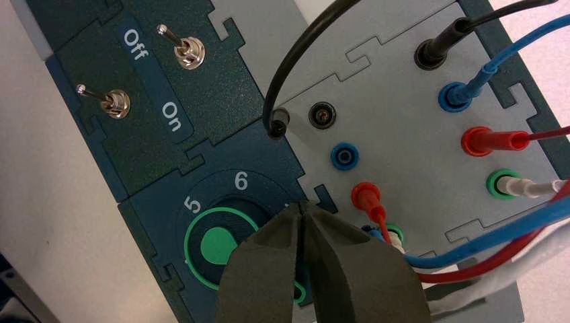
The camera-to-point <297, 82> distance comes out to 14 cm.
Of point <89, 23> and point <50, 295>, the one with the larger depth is point <50, 295>.
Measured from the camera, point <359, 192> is 14 cm away.
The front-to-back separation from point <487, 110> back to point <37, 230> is 16 cm.
